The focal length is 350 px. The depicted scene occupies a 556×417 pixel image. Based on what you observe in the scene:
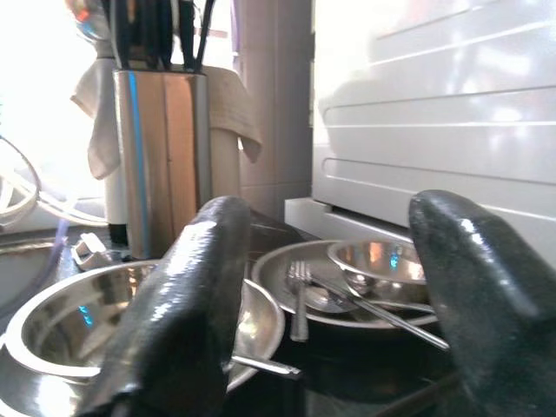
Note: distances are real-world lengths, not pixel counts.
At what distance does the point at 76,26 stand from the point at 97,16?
36 millimetres

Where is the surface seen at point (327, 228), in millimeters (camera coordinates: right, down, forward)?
(77, 43, 568)

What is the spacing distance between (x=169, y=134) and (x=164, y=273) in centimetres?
37.5

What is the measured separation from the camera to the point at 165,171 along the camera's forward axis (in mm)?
412

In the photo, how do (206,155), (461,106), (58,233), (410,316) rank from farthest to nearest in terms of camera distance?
(58,233)
(206,155)
(461,106)
(410,316)

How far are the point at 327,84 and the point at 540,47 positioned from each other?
0.963ft

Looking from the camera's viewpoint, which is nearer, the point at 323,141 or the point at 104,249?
the point at 104,249

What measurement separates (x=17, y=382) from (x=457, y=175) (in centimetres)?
41.2

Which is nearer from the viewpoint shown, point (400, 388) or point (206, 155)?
point (400, 388)

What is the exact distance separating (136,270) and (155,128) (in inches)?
7.54

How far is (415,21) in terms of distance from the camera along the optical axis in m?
0.42

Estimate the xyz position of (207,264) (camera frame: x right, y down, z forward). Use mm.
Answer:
(-13, 11, 63)

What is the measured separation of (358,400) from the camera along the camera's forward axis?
214 mm

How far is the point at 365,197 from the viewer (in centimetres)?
50.3

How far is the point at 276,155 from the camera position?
2.398 feet

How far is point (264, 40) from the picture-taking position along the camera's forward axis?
68.2 centimetres

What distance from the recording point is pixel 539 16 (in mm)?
313

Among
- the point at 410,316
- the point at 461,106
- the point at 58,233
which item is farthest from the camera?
the point at 58,233

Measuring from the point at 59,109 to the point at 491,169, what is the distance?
24.16 inches

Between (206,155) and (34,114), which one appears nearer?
(206,155)

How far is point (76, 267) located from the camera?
16.42 inches

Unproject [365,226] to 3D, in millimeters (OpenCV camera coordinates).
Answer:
(121, 35, 494)

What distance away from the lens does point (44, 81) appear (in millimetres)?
546
